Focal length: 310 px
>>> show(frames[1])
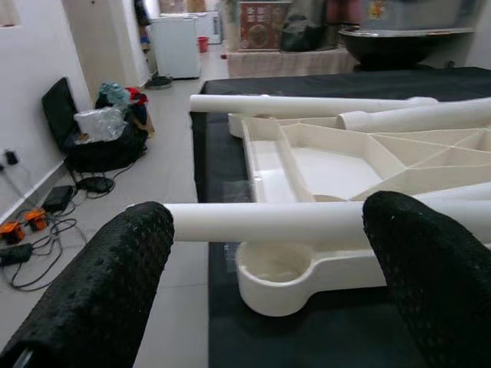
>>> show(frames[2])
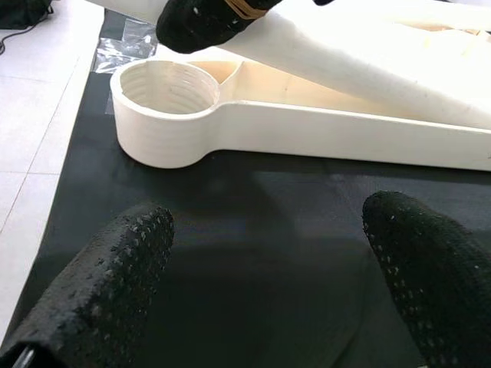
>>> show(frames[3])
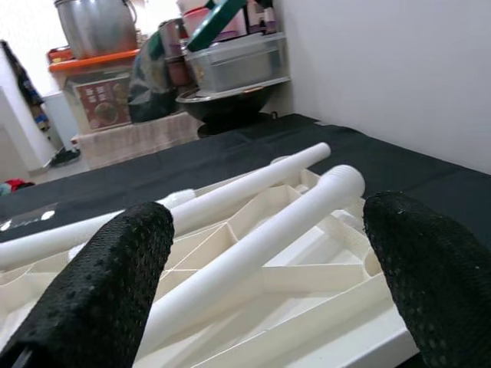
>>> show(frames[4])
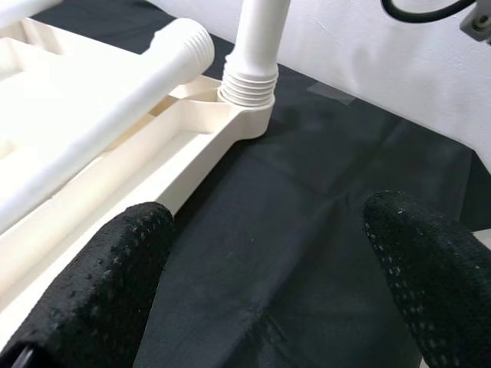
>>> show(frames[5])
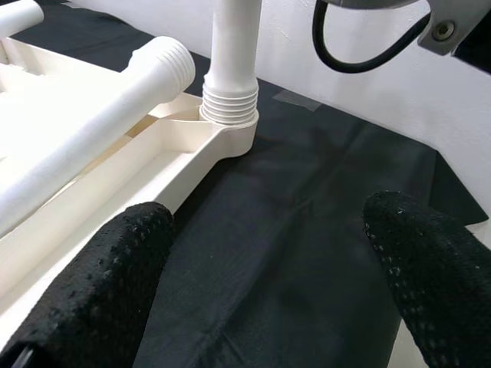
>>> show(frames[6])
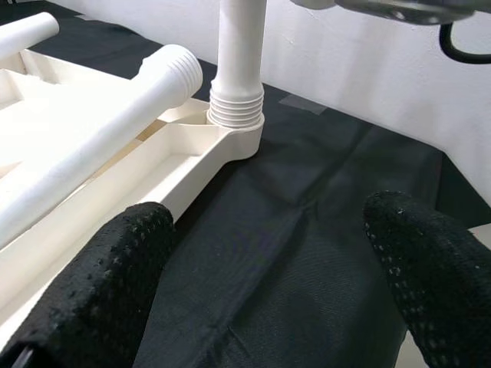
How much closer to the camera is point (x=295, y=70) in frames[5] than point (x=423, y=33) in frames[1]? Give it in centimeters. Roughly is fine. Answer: 43
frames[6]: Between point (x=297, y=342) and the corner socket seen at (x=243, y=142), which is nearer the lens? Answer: point (x=297, y=342)
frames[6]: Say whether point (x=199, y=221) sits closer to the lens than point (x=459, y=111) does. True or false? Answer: true
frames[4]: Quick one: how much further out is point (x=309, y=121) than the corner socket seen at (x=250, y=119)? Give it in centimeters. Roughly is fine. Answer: 6
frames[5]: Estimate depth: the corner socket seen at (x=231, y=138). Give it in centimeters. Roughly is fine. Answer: 28
